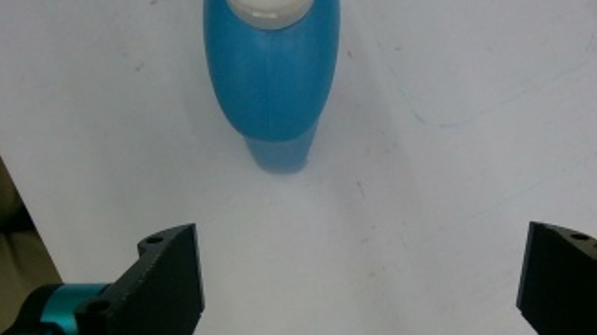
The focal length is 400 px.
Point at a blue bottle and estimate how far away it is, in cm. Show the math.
Location: (273, 77)
Opposite edges: (213, 86), (330, 86)
Size in the image = 330 - 213 = 117 px
Real size ≈ 4.6 cm
Distance from the camera = focal length × real size / size in the image = 400 × 4.6 / 117 = 15.7 cm
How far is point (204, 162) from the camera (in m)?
0.308
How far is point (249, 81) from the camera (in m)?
0.146
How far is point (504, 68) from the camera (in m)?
0.321
